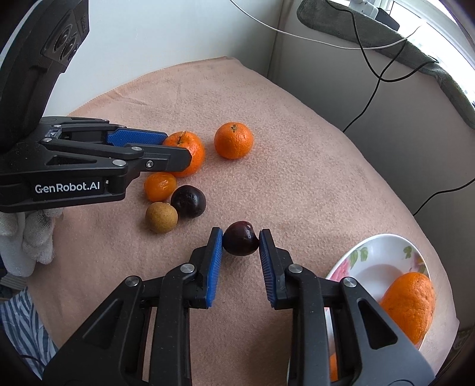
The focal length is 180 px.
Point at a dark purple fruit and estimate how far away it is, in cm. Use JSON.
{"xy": [240, 240], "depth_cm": 11.5}
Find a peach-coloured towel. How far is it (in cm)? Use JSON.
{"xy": [304, 183], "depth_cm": 17.2}
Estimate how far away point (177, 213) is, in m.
0.132
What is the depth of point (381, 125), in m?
0.251
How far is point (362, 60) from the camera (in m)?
0.214
